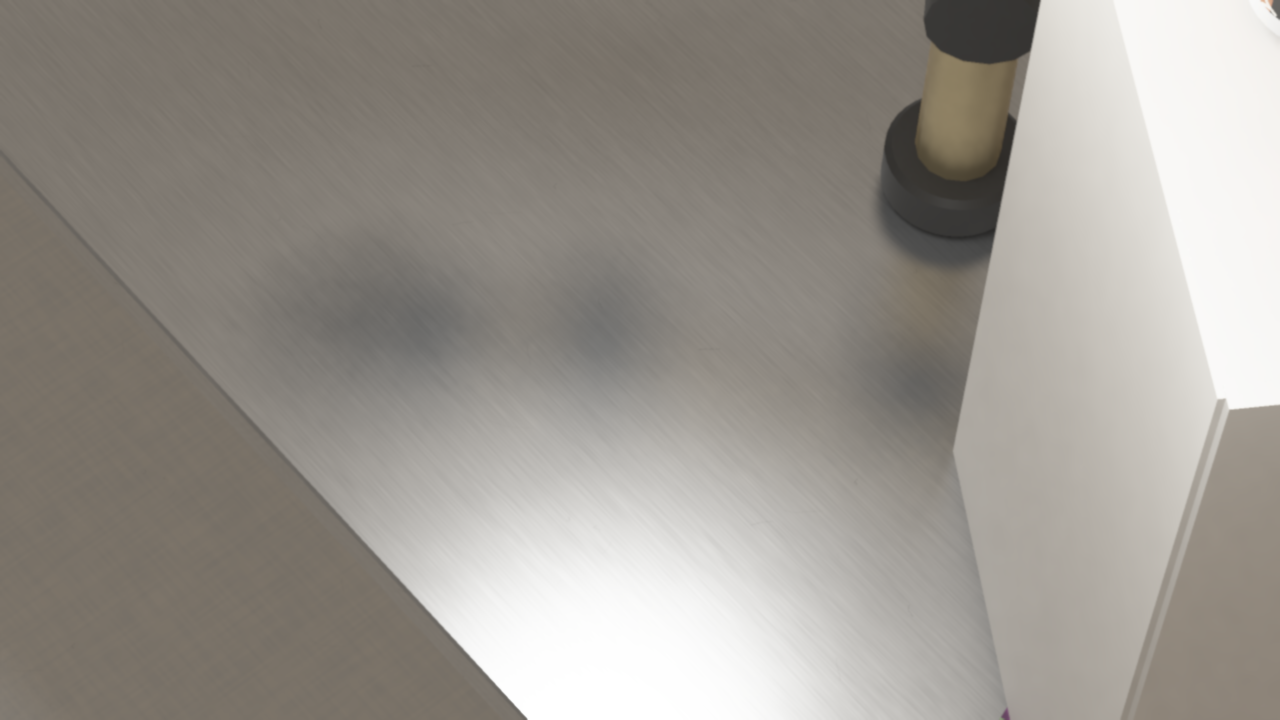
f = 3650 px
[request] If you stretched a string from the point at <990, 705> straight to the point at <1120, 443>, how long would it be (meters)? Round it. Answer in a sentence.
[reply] The point at <1120, 443> lies at a distance from the point at <990, 705> of about 0.4m.
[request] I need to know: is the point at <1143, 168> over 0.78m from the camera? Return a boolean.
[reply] true
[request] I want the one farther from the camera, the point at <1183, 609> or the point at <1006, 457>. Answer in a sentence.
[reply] Of the point at <1183, 609> and the point at <1006, 457>, the more remote from the camera is the point at <1006, 457>.
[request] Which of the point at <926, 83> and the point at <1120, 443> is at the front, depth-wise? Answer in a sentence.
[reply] Looking at the point at <926, 83> and the point at <1120, 443>, what sits nearer the lens is the point at <1120, 443>.
